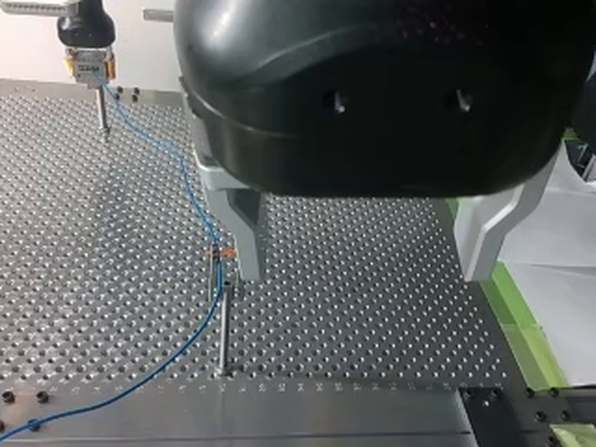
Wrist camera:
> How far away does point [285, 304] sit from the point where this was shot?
26.5 in.
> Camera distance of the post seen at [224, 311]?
24.1 in.
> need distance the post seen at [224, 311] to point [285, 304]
3.5 in.
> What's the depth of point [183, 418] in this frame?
21.3 in.
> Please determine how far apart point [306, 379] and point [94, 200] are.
15.8 in.
